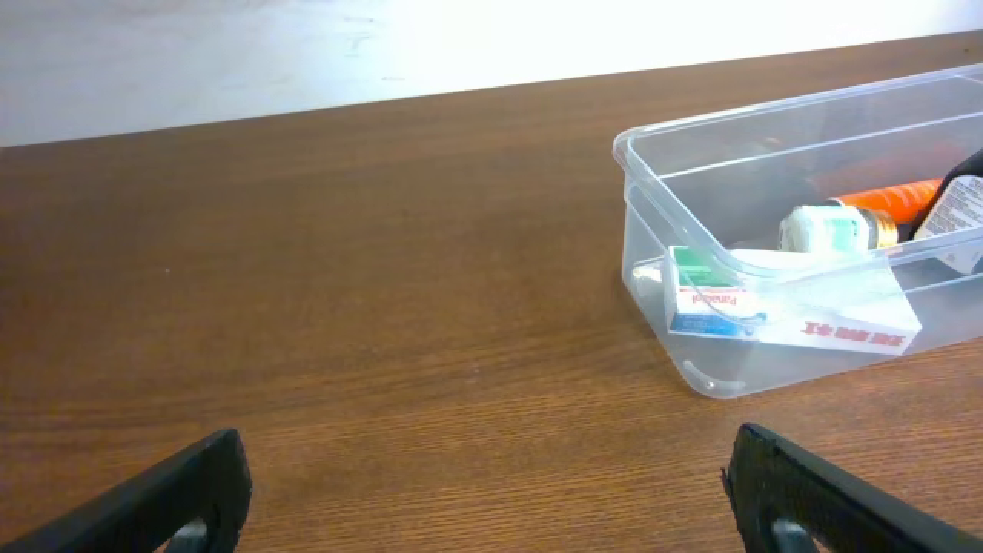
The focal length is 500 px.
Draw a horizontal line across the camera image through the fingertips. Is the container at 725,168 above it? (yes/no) yes
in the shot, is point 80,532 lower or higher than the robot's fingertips lower
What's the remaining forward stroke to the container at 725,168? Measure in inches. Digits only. 9.4
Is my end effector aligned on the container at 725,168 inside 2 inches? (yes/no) no
